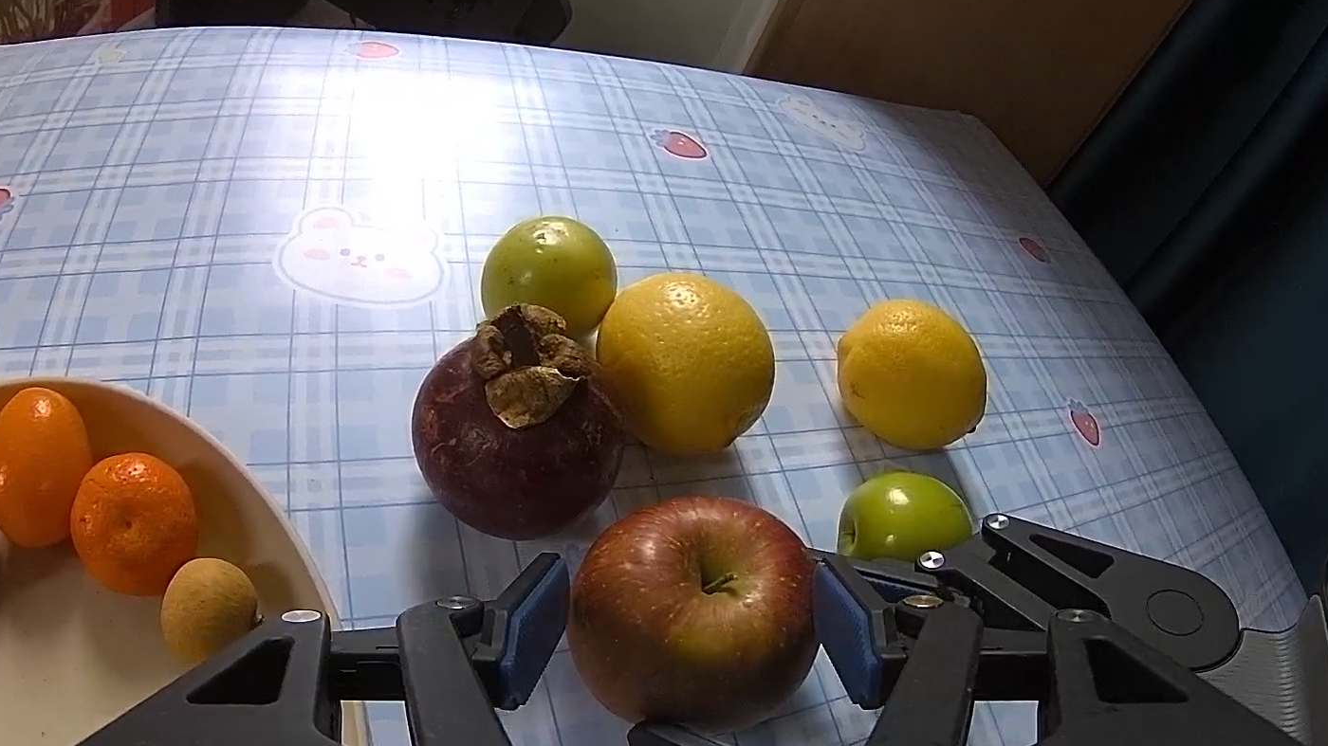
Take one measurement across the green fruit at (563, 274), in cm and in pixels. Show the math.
Actual size ≈ 4.4 cm
Edge pixels: (486, 260), (615, 284)
Size in pixels = √((615 - 486)² + (284 - 260)²) = 131 px
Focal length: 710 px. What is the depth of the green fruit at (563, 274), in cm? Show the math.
Distance from the camera = focal length · actual size / size in pixels = 710 · 4.4 / 131 = 23.8 cm
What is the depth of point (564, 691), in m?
0.184
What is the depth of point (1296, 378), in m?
0.408
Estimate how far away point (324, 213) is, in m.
0.248
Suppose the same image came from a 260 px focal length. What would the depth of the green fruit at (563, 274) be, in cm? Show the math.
Distance from the camera = focal length · actual size / size in pixels = 260 · 4.4 / 131 = 8.7 cm
